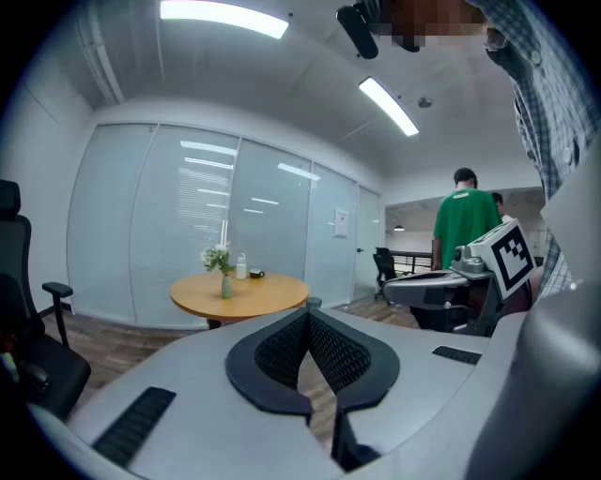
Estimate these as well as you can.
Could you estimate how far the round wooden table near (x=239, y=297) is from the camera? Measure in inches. about 28.8 inches
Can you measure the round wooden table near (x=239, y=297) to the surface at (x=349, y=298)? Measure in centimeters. about 228.8 centimeters
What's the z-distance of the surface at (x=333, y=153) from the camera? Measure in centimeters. about 225.5 centimeters
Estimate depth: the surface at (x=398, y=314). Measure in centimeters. about 184.5 centimeters
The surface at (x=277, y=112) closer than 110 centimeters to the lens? no
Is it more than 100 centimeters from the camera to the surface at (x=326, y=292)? yes
